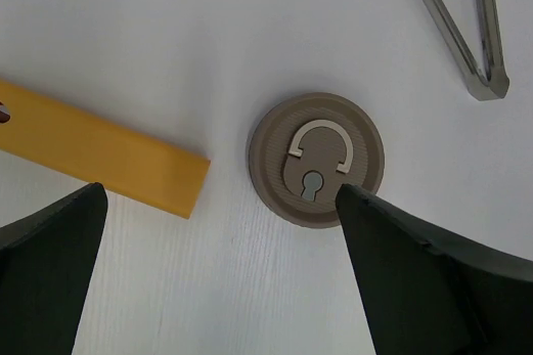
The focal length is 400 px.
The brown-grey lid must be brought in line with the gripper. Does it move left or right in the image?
left

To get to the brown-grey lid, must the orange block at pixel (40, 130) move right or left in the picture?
right

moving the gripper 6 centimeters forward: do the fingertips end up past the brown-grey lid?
nope

